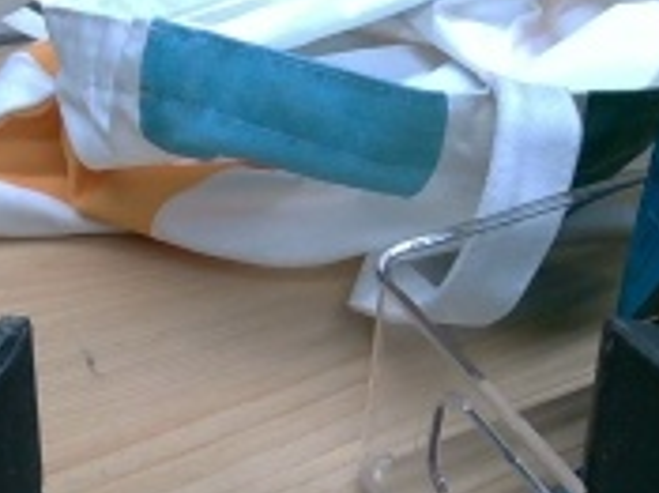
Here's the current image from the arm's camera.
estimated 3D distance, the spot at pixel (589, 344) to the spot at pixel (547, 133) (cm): 9.6
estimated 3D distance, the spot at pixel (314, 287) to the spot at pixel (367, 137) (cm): 8.2
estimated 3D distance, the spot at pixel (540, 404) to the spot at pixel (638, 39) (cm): 16.2
